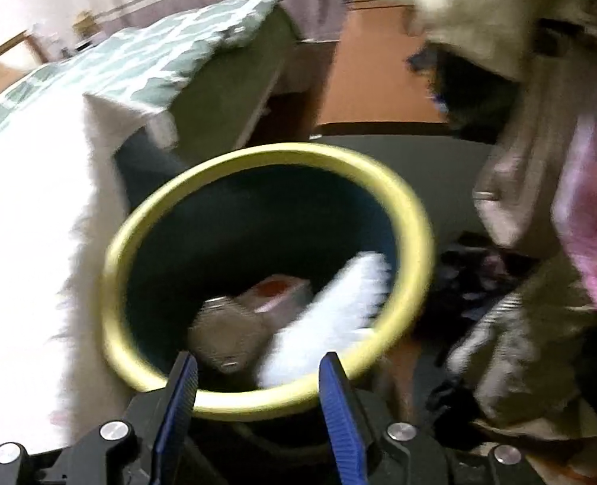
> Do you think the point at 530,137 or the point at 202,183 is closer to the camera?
point at 530,137
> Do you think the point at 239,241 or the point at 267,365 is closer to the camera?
point at 267,365
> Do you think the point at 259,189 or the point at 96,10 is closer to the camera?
point at 259,189
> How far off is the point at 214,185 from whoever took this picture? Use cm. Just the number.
32.1
